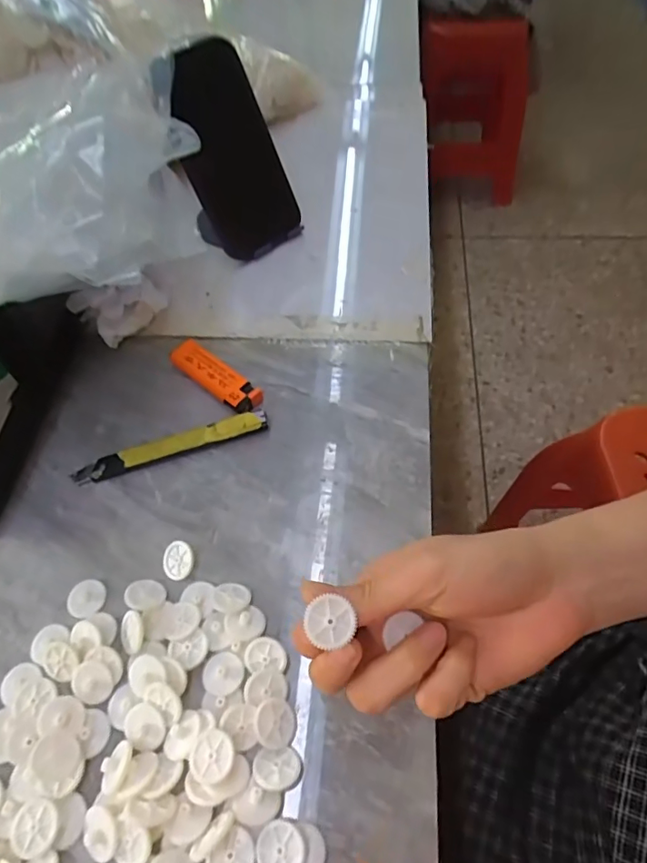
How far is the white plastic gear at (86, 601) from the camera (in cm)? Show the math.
Endpoints: (86, 579), (86, 618)
Real size ≈ 2.3 cm
Apparent size = 618 − 579 = 39 px
Focal length ≈ 530 px
Depth = focal length × real size ÷ apparent size = 530 × 2.3 ÷ 39 = 31.3 cm
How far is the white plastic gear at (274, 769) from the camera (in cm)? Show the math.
Endpoints: (252, 769), (302, 769)
Real size ≈ 2.4 cm
Apparent size = 302 − 252 = 50 px
Depth = focal length × real size ÷ apparent size = 530 × 2.4 ÷ 50 = 25.4 cm
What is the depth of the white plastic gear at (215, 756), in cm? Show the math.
Endpoints: (212, 728), (212, 785)
Real size ≈ 2.7 cm
Apparent size = 785 − 728 = 57 px
Depth = focal length × real size ÷ apparent size = 530 × 2.7 ÷ 57 = 25.1 cm
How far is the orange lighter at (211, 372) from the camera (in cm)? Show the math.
Endpoints: (176, 347), (258, 407)
Real size ≈ 7.5 cm
Apparent size = √((258 − 176)² + (407 − 347)²) = 102 px
Depth = focal length × real size ÷ apparent size = 530 × 7.5 ÷ 102 = 39.0 cm
